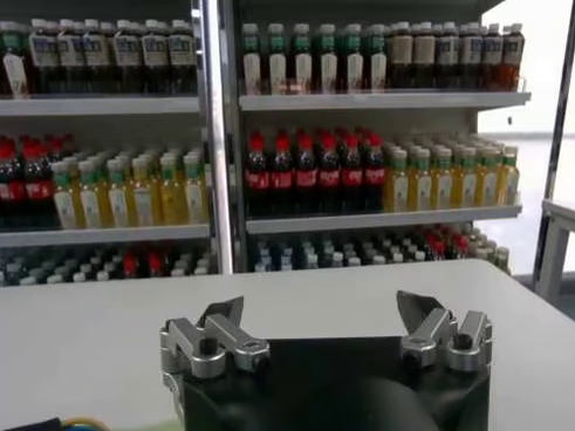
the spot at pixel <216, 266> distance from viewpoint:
1113 mm.
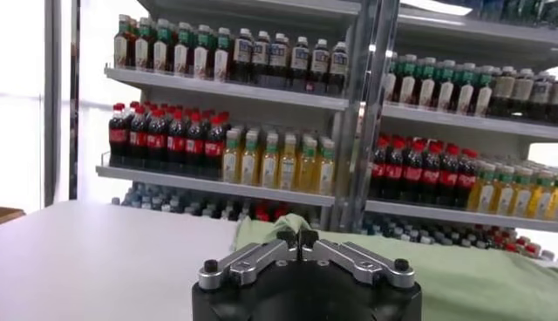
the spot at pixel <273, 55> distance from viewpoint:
1044 mm.
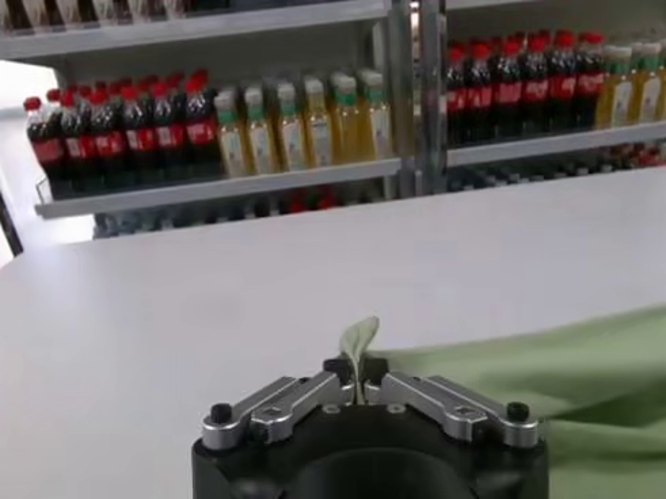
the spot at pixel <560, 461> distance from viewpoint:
239 mm.
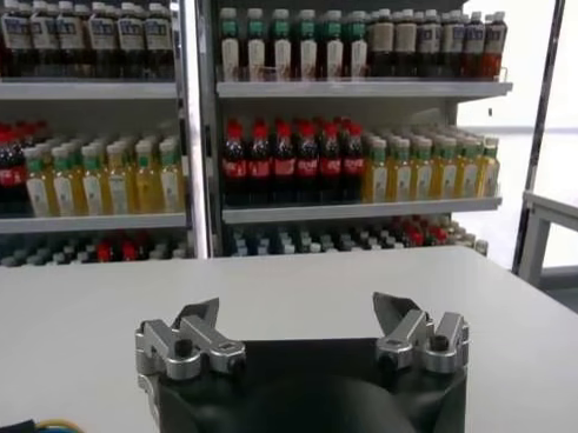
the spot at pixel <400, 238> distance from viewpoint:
1309 mm.
